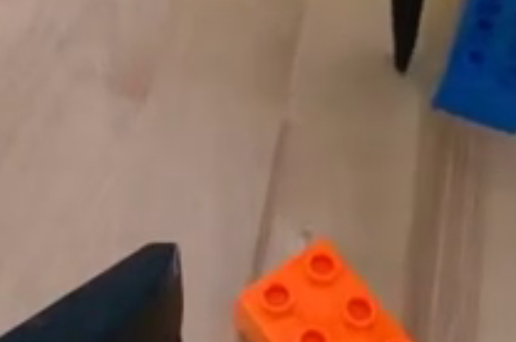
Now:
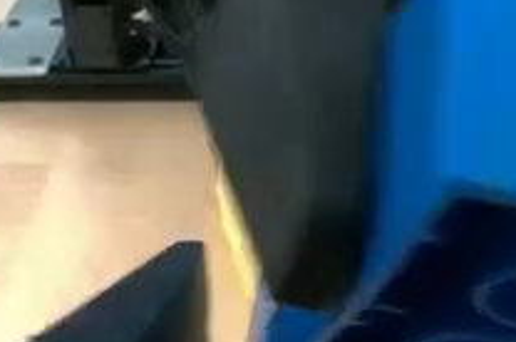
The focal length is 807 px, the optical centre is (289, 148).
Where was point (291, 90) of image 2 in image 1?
moved
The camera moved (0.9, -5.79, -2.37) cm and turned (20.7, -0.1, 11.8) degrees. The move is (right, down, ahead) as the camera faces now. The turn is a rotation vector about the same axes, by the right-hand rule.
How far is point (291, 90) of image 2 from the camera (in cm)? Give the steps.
Same point in image 1: it moved, so can't triangulate
Depth by eye ≈ 7.1 cm
